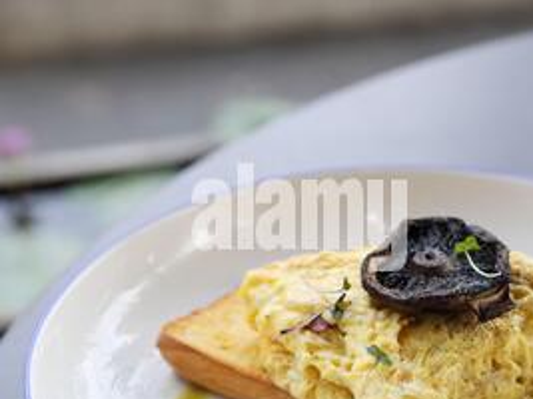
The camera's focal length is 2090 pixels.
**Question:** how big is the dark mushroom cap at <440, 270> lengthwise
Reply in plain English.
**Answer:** About 6.4cm.

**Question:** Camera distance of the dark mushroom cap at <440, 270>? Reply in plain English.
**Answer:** Approximately 90.0cm.

